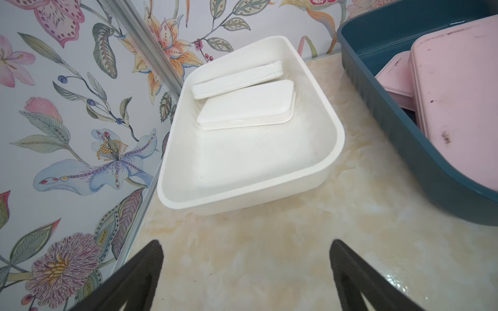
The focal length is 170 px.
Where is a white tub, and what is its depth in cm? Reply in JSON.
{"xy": [242, 167], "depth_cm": 29.4}
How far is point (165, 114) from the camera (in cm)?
50.6
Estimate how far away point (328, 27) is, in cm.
40.0
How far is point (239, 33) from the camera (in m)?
0.429
